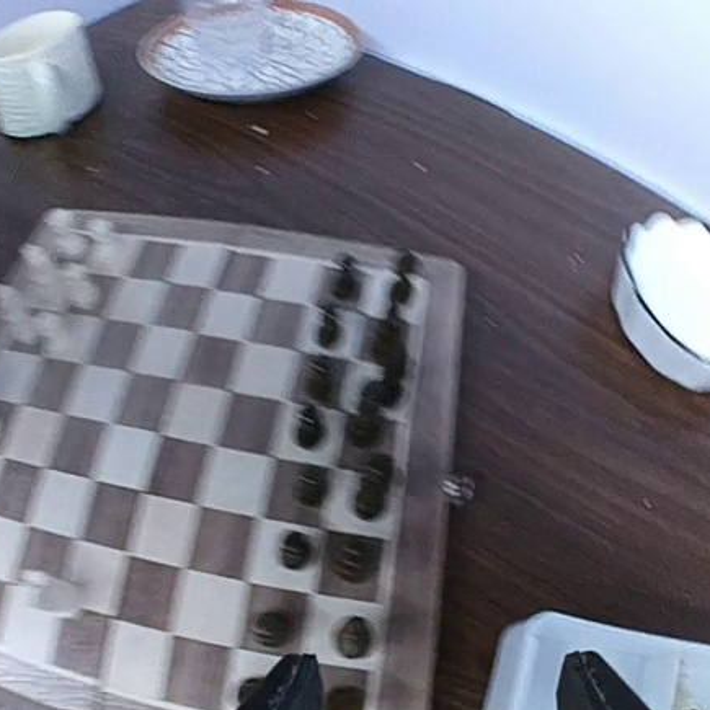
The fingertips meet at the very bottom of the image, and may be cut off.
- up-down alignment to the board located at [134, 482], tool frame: 49 millimetres down
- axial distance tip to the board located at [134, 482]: 135 millimetres
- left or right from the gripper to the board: left
